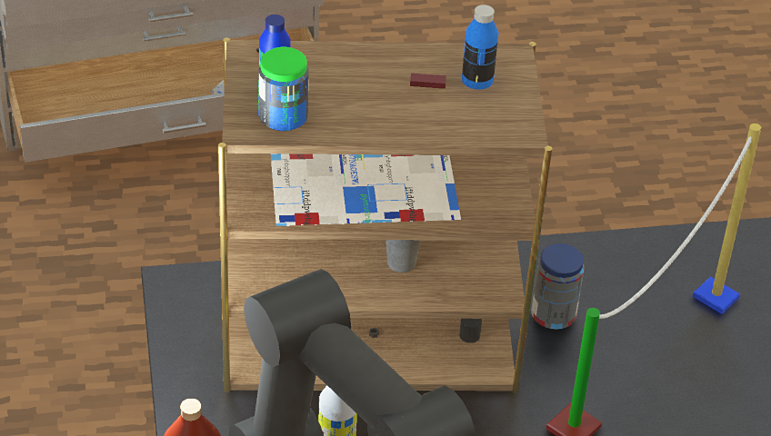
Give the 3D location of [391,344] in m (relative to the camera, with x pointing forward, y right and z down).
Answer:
(3.296, 0.010, 0.223)

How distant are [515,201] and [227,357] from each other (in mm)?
557

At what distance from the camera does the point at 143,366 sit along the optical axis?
13.535 feet

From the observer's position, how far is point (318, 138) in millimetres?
2865

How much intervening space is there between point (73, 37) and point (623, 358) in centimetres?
166.6

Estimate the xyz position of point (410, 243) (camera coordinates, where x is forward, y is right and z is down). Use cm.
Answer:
(312.0, 4.2, 4.3)

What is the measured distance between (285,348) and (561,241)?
3.382 feet

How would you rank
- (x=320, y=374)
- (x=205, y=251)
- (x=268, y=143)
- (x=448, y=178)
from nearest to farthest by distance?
(x=320, y=374), (x=268, y=143), (x=448, y=178), (x=205, y=251)

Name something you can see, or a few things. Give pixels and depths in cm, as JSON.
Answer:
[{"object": "jar", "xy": [283, 89], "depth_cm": 281.1}]

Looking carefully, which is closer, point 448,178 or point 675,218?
point 448,178

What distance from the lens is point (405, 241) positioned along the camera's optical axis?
3.112 m

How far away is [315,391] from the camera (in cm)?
323.0

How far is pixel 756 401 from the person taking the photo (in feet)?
10.689

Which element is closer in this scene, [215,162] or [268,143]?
[268,143]

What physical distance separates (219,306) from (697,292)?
872mm

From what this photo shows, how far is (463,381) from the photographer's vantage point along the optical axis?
3240mm

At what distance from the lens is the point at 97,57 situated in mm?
4519

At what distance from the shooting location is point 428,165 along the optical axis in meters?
3.103
